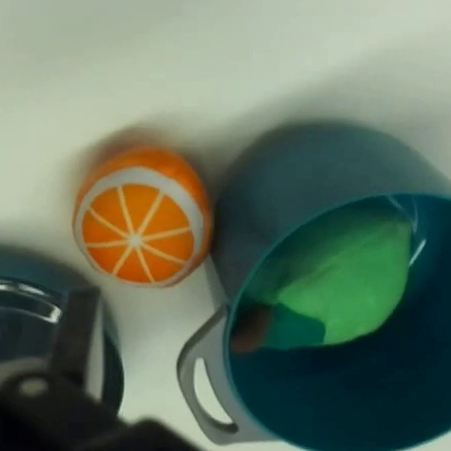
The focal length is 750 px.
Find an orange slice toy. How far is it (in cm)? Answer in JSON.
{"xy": [141, 231], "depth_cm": 27.7}
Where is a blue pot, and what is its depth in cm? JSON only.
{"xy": [323, 159], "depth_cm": 27.9}
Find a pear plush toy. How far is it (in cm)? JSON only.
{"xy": [353, 275], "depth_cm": 28.0}
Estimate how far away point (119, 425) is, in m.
0.100
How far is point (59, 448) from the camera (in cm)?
9.9
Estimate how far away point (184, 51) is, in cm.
29.7
